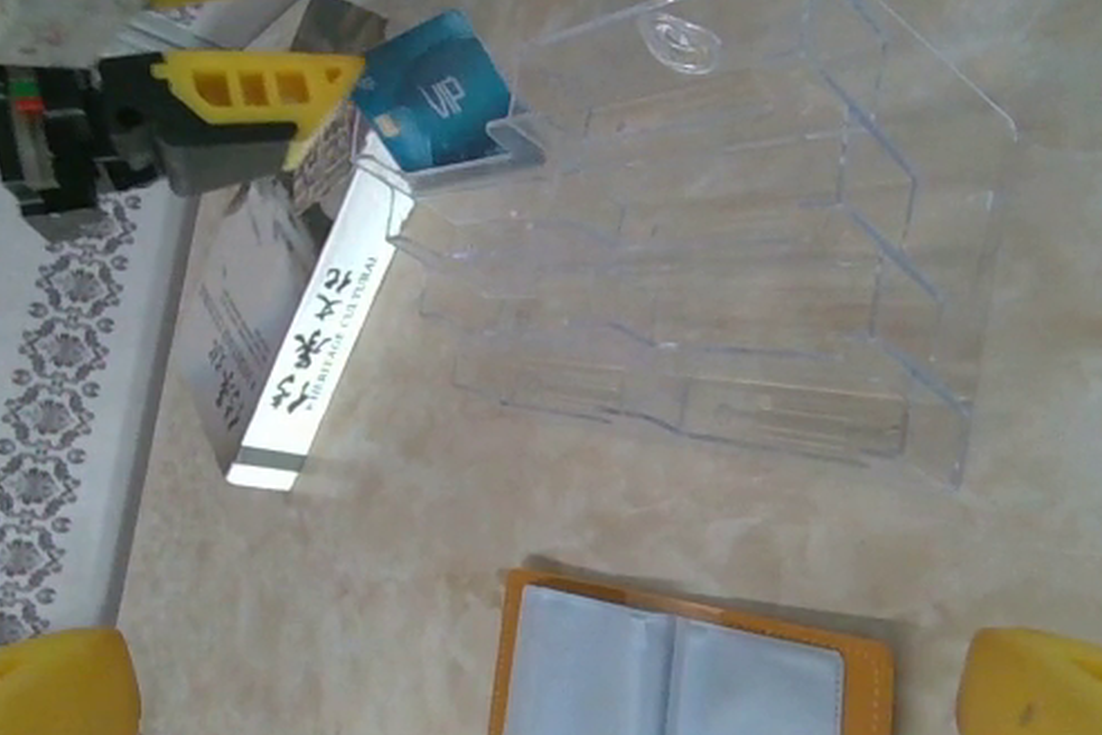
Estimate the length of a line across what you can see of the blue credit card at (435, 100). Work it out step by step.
Actual size: about 4.6 cm
Edges: (397, 37), (471, 160)
Size in the image = sqrt((471 - 397)^2 + (160 - 37)^2) = 144 px
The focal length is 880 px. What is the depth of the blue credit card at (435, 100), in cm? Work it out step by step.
Depth = focal length * actual size / size in the image = 880 * 4.6 / 144 = 28.1 cm
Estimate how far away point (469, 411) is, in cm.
40.4
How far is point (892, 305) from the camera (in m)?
0.255
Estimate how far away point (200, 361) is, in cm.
57.4
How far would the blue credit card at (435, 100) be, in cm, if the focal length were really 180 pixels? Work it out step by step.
Depth = focal length * actual size / size in the image = 180 * 4.6 / 144 = 5.7 cm
